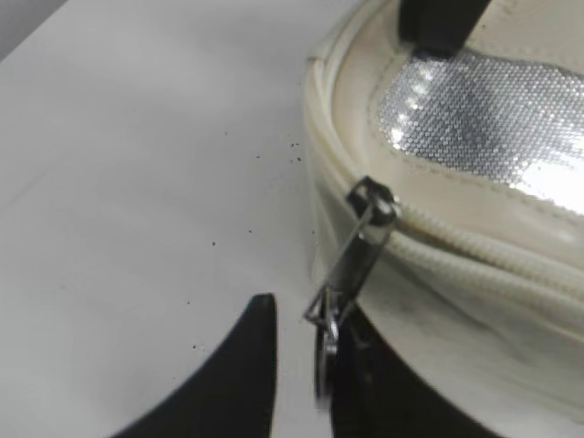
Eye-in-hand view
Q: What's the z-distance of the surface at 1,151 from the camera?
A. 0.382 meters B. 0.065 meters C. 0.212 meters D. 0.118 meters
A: C
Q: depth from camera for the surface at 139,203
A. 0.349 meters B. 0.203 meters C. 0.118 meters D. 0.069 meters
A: B
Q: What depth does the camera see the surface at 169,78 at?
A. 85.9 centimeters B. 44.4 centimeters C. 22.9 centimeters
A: C
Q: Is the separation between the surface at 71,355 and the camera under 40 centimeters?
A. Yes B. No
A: A
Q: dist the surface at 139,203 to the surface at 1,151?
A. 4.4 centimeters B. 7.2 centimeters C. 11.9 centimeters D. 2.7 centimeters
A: B
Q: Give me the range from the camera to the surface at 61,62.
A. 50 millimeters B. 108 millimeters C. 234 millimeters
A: C
